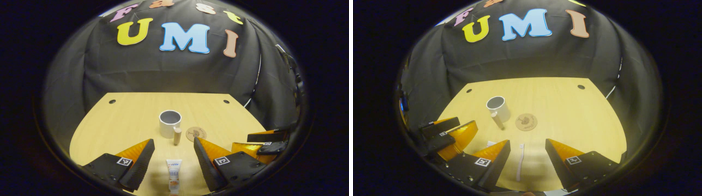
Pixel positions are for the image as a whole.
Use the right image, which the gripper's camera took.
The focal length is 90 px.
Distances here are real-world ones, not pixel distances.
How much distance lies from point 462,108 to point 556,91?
568mm

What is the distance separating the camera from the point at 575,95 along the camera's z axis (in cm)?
42.7

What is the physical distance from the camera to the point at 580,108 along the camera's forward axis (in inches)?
13.73

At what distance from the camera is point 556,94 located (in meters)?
0.451

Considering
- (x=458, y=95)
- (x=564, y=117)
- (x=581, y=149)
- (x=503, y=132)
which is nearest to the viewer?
(x=581, y=149)

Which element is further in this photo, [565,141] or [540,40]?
[540,40]

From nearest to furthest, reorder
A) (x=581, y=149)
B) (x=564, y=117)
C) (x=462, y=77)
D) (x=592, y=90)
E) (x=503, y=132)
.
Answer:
(x=581, y=149) → (x=503, y=132) → (x=564, y=117) → (x=592, y=90) → (x=462, y=77)

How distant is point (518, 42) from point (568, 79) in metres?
0.490

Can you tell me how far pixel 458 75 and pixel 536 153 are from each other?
107.5 centimetres

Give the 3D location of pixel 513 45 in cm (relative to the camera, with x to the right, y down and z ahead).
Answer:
(-10.8, -46.5, 51.9)

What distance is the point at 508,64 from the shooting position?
0.644 metres

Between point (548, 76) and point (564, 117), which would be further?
point (548, 76)

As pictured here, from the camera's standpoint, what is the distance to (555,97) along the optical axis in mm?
432

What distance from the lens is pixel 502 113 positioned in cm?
29.8

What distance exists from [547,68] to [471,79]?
2.506 ft

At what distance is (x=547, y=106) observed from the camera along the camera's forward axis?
1.250 feet

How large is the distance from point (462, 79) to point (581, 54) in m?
1.161

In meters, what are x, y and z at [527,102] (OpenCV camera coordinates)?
(-0.001, 0.009, 0.415)

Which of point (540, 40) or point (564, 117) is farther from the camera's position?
point (540, 40)

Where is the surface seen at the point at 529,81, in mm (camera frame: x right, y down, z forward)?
(8, -155, 596)

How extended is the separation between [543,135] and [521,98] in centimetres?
24.1

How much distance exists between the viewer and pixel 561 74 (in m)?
0.613

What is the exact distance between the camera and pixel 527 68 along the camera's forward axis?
0.641 metres
